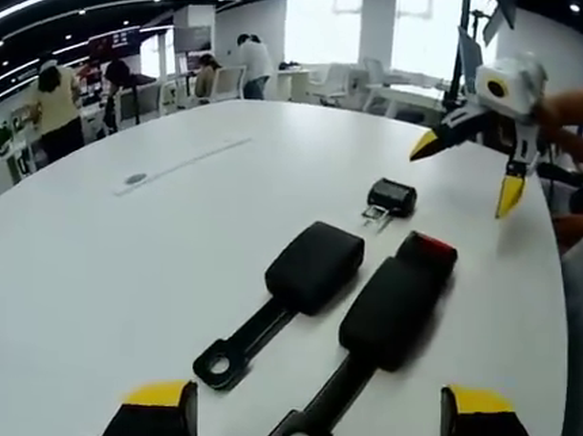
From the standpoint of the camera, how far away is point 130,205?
35.4 centimetres

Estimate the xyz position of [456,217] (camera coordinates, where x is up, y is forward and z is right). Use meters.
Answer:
(0.005, 0.308, 0.199)

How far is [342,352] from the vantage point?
170 millimetres

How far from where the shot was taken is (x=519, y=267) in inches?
8.99

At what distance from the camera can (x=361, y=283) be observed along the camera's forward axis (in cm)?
22.4

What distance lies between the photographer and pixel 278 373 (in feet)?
0.526

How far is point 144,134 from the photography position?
70.2 centimetres

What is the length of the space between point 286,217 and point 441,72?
4036 mm

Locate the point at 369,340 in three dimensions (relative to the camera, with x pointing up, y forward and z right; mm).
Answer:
(-73, 156, 46)

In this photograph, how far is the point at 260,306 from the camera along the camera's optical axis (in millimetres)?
207

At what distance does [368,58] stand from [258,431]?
4.277 meters

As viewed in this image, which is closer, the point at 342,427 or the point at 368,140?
the point at 342,427

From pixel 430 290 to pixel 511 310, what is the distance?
0.329ft

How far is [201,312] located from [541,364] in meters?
0.271

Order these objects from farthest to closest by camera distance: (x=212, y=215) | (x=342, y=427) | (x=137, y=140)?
(x=137, y=140)
(x=212, y=215)
(x=342, y=427)

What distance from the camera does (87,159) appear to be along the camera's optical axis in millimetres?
586

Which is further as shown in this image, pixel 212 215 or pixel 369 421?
pixel 212 215

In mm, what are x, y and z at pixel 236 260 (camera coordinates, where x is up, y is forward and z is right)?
(-38, 253, -50)

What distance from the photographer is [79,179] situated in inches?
18.57

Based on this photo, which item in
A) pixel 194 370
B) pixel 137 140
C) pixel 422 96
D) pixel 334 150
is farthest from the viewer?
pixel 422 96

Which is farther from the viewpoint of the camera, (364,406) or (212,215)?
(212,215)

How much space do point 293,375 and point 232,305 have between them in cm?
7.5

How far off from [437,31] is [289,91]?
7.399 ft
